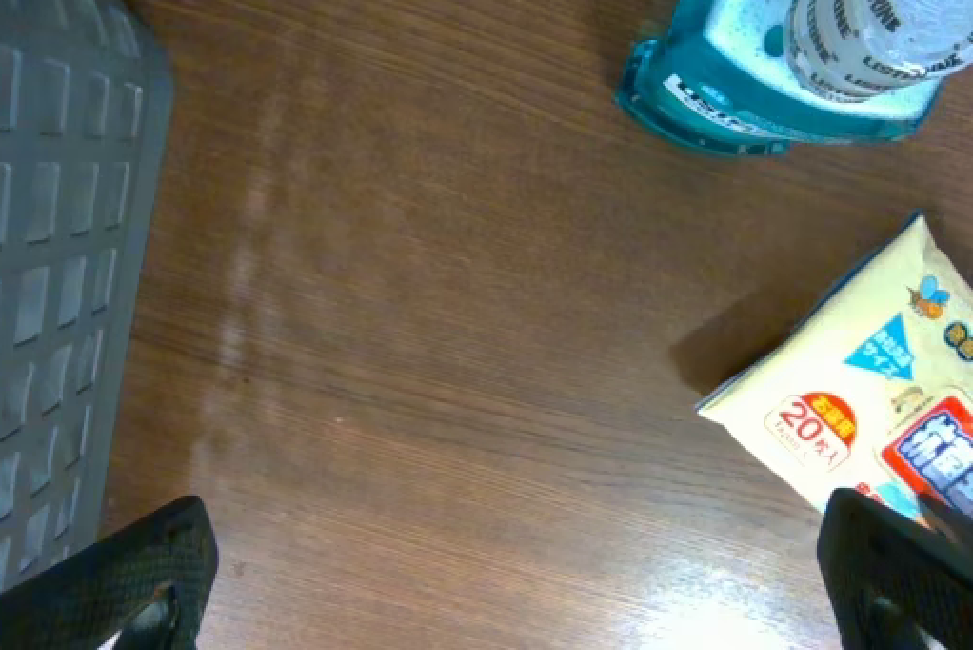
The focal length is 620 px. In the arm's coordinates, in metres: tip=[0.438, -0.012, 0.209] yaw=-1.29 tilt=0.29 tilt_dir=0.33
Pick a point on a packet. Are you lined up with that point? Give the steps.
Packet: at (897, 405)
Going straight down, the gripper lands at: (525, 302)
Error right in the image ~ 0.173 m
Error up in the image ~ -0.039 m
Image right, in the arm's axes = (cos(yaw), sin(yaw)) = (cos(-1.29), sin(-1.29)) = (0.277, -0.961)
Image up, in the arm's axes = (-sin(yaw), cos(yaw)) = (0.961, 0.277)
Move = error right * image right + error up * image up = 0.173 * (0.277, -0.961) + (-0.039) * (0.961, 0.277) = (0.010, -0.177) m
Target = tip + move = (0.438, -0.012) + (0.010, -0.177) = (0.448, -0.189) m
Distance to move = sqrt(0.010**2 + (-0.177)**2) = 0.177 m
Lined up (within 0.02 m)? 0.177 >= 0.02, so no
